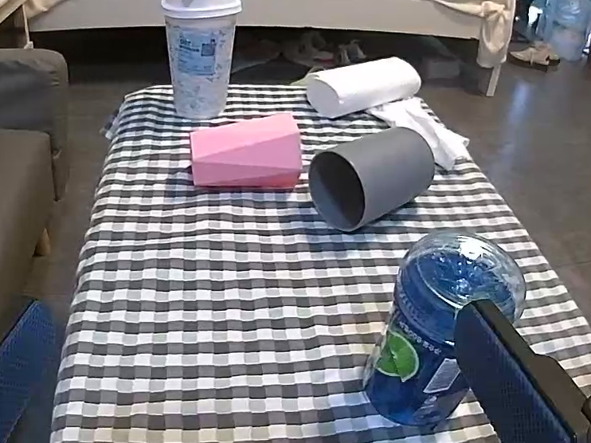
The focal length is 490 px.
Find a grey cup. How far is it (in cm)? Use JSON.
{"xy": [383, 186], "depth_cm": 38.6}
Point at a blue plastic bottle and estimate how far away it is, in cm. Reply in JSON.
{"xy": [414, 381], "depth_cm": 23.2}
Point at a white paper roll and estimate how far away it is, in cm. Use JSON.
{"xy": [348, 89], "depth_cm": 56.4}
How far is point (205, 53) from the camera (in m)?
0.510
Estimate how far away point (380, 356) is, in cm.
25.1
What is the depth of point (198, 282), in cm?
35.4
